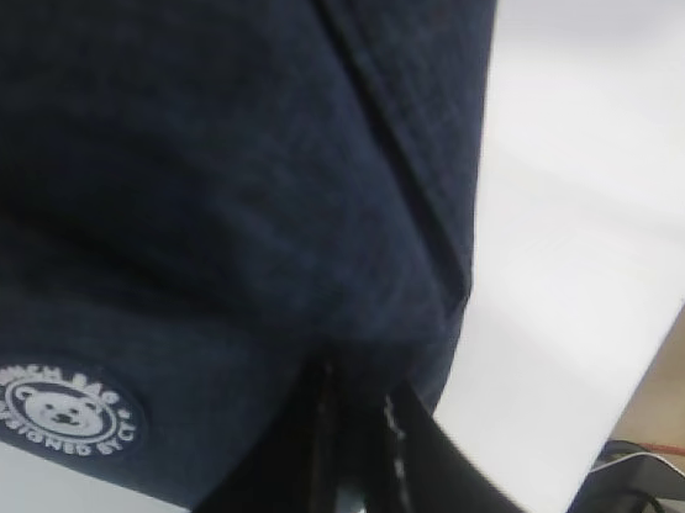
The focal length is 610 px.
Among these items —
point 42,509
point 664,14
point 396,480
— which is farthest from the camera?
point 664,14

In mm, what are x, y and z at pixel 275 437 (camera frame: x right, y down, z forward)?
(-10, 26, 87)

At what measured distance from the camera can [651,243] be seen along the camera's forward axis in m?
0.224

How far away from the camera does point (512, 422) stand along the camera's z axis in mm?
202

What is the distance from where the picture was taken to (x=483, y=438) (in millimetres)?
200

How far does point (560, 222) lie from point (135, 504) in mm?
173

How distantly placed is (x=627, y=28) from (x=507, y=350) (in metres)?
0.149

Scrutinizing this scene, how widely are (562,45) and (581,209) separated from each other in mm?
73

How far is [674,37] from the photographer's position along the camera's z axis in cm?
25.5

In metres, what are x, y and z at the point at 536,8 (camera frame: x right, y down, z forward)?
(0.082, -0.105, 0.256)

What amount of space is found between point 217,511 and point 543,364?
0.161m

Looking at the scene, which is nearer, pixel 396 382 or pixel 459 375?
pixel 396 382

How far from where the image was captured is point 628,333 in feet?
0.701

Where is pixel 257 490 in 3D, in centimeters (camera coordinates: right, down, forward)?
(-1.0, 2.8, 7.4)

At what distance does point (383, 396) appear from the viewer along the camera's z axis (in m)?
0.100

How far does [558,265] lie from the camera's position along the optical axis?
0.721 ft

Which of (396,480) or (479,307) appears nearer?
(396,480)

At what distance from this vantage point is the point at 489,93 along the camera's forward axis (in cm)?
24.2

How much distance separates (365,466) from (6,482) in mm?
143

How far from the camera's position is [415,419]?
9.2cm

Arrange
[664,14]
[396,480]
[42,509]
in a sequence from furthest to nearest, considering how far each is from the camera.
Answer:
[664,14] → [42,509] → [396,480]

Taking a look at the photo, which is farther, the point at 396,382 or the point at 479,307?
the point at 479,307

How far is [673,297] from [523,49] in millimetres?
113
